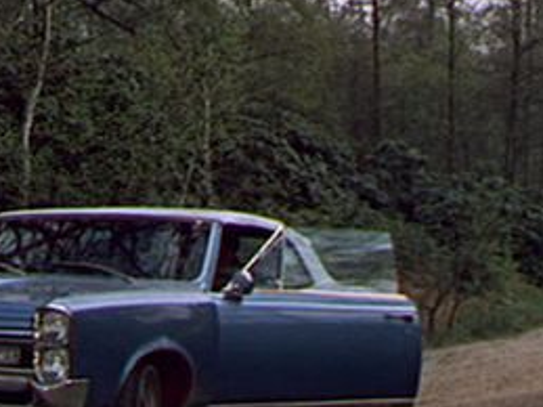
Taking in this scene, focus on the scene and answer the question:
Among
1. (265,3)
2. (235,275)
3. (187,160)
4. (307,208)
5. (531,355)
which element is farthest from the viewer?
(265,3)

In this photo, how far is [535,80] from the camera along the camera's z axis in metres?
39.5

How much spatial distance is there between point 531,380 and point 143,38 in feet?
25.9

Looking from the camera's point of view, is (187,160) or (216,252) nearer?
(216,252)

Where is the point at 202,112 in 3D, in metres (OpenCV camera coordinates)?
(-0.98, -1.29, 21.50)

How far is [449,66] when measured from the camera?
39226 millimetres

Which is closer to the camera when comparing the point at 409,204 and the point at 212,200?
the point at 212,200

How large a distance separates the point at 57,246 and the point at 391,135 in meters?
31.6

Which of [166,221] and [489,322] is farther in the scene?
[489,322]

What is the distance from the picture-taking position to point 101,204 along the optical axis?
20.6 meters

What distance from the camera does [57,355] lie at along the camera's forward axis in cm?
733

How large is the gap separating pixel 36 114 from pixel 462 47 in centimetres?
2086

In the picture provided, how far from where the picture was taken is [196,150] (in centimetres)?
2124

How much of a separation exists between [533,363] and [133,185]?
6.31 m

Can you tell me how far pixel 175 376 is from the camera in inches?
335

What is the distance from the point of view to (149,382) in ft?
27.0

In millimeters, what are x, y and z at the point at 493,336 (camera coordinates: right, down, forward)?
(3370, 2025, 23453)

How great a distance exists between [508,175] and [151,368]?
104 ft

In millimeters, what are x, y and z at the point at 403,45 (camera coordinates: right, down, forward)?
(3504, -4216, 40879)

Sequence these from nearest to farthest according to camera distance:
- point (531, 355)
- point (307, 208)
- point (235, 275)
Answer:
1. point (235, 275)
2. point (531, 355)
3. point (307, 208)

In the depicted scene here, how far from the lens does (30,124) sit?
67.6 feet

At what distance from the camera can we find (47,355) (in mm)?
7328

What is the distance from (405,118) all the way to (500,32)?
345 cm
